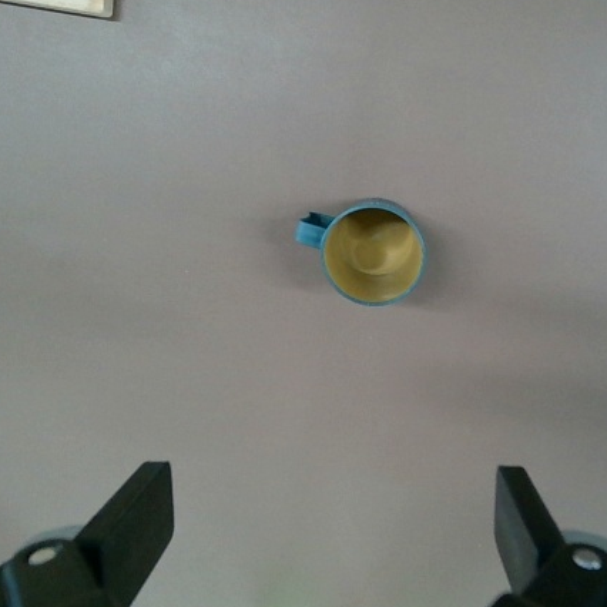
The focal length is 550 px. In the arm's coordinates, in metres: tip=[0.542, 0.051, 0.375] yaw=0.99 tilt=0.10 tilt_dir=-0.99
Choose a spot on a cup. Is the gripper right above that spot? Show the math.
Cup: pixel (374, 247)
Where the gripper would land: (375, 259)
Error right in the picture ≈ -0.001 m
Error up in the picture ≈ 0.012 m
Picture right, in the arm's axes = (cos(yaw), sin(yaw)) = (cos(0.99), sin(0.99)) = (0.549, 0.836)
Picture up, in the arm's axes = (-sin(yaw), cos(yaw)) = (-0.836, 0.549)
Move = error right × picture right + error up × picture up = -0.001 × (0.549, 0.836) + 0.012 × (-0.836, 0.549) = (-0.011, 0.006) m
Goal = tip + move = (0.542, 0.051) + (-0.011, 0.006) = (0.531, 0.057) m
Length of the move = √((-0.011)² + 0.006²) = 0.013 m
Lined up (within 0.02 m)? 0.013 < 0.02, so yes
